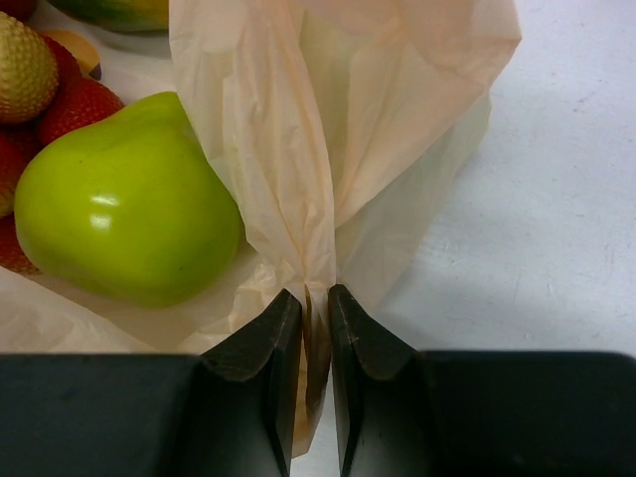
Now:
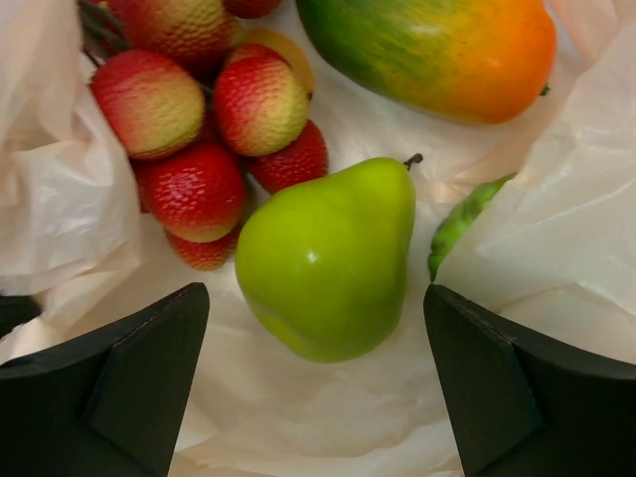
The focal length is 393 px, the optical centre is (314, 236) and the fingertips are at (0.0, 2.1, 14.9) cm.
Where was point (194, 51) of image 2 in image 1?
out of view
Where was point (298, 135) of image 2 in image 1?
[54, 81]
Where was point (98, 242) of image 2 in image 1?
out of view
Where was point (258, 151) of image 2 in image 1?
[23, 111]
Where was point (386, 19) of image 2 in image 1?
out of view
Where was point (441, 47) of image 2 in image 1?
out of view
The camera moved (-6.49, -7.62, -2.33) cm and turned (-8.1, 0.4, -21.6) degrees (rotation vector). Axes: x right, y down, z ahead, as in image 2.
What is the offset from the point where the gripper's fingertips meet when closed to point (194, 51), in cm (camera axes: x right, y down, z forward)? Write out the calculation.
Match in image 1: out of view, so can't triangulate
Depth by eye: about 14.7 cm
Right of the camera = (x - centre x) * depth / focal length = (194 - 314) * 14.7 / 393 = -4.5 cm
Down from the camera = (y - centre y) * depth / focal length = (51 - 236) * 14.7 / 393 = -6.9 cm
Offset = (right, down, depth) - fingertips = (-4.5, -6.9, 14.7) - (0.0, 2.1, 14.9) = (-4.5, -9.0, -0.2) cm
Would the fingertips close on that exact spot? no
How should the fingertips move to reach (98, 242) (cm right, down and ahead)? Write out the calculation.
Match in image 1: out of view, so can't triangulate
Depth by eye: about 13.2 cm
Right of the camera = (x - centre x) * depth / focal length = (98 - 314) * 13.2 / 393 = -7.3 cm
Down from the camera = (y - centre y) * depth / focal length = (242 - 236) * 13.2 / 393 = 0.2 cm
Offset = (right, down, depth) - fingertips = (-7.3, 0.2, 13.2) - (0.0, 2.1, 14.9) = (-7.3, -1.9, -1.7) cm
Would the fingertips close on that exact spot? no
